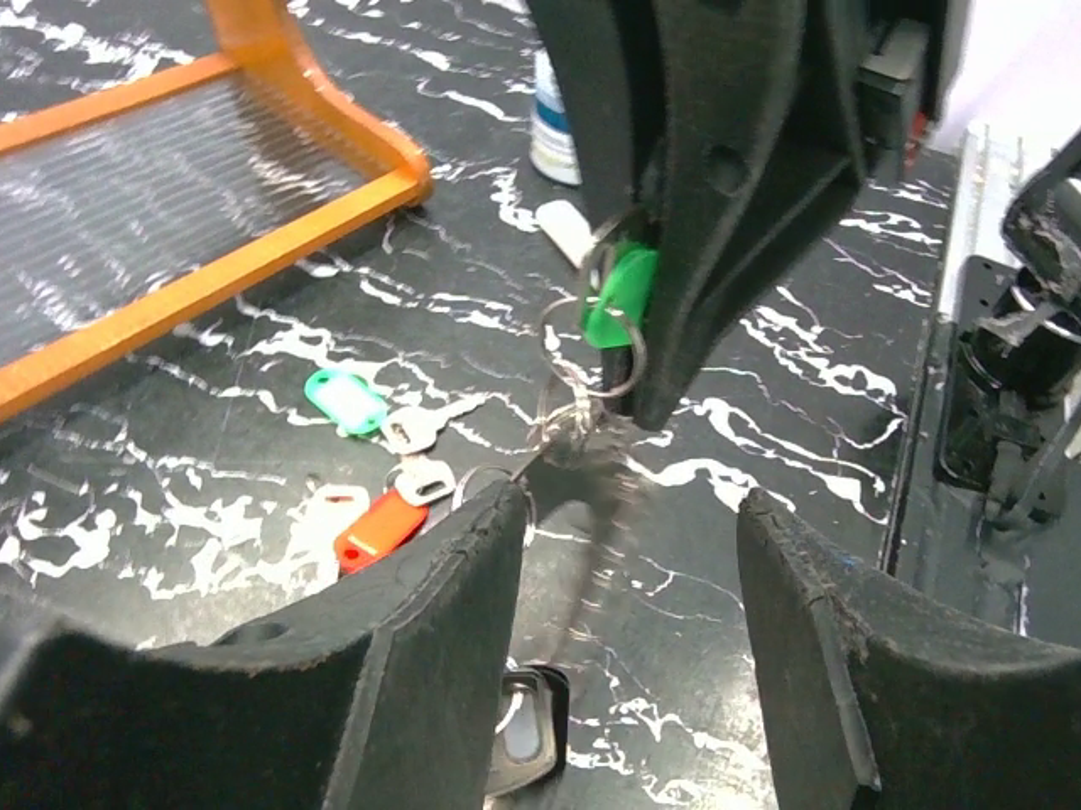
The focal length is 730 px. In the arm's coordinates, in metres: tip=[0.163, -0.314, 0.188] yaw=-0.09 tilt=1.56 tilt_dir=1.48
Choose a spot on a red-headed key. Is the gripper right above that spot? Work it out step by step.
Red-headed key: at (391, 522)
Going straight down, the gripper lands at: (556, 733)
Gap right in the picture: about -0.079 m
Gap up in the picture: about 0.081 m
Picture right, in the arm's axes = (cos(yaw), sin(yaw)) = (cos(-0.09), sin(-0.09)) = (0.996, -0.090)
Picture up, in the arm's axes = (-sin(yaw), cos(yaw)) = (0.090, 0.996)
Move = gap right * picture right + gap up * picture up = -0.079 * (0.996, -0.090) + 0.081 * (0.090, 0.996) = (-0.071, 0.088) m
Goal = tip + move = (0.163, -0.314) + (-0.071, 0.088) = (0.092, -0.226) m
Length of the move = sqrt((-0.071)^2 + 0.088^2) = 0.113 m
Lined up (within 0.02 m)? 0.113 >= 0.02, so no
